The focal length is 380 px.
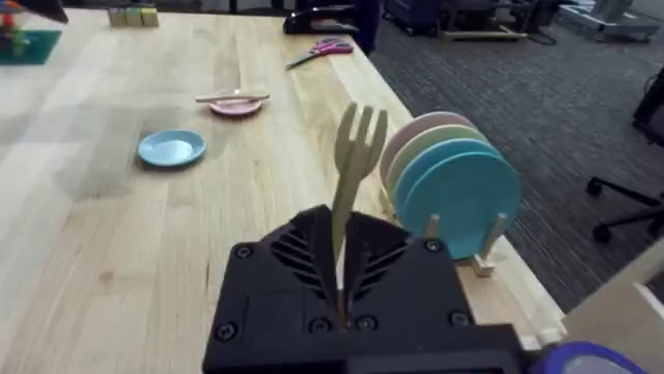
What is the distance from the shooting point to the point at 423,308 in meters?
0.113

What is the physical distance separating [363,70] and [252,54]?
223 mm

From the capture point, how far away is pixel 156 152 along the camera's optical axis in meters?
0.469

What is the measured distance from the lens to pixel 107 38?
741mm

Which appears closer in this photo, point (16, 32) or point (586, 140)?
point (16, 32)

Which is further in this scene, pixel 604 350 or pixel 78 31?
pixel 78 31

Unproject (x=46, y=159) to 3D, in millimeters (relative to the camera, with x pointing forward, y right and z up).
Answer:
(443, -340, 26)

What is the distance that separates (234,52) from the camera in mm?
757

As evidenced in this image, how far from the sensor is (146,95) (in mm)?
589

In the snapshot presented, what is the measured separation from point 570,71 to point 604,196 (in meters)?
1.915

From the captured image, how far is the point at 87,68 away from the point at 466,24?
3915mm

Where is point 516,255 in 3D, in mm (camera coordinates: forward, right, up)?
(401, 190, -78)

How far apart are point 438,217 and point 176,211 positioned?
0.874 feet

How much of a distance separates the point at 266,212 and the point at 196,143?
15.2 centimetres

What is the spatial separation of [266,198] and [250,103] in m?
0.216

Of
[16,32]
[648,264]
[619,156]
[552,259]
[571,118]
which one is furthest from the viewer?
[571,118]

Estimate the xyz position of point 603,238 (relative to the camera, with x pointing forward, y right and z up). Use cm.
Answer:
(169.6, 119.4, -25.5)

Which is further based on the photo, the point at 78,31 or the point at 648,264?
the point at 78,31

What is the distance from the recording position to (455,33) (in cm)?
365.8

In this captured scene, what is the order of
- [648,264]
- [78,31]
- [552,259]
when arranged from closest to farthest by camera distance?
[648,264], [78,31], [552,259]

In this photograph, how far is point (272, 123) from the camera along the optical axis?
0.561 m

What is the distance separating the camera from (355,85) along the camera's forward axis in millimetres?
692

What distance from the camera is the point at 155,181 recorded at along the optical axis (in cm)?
43.4
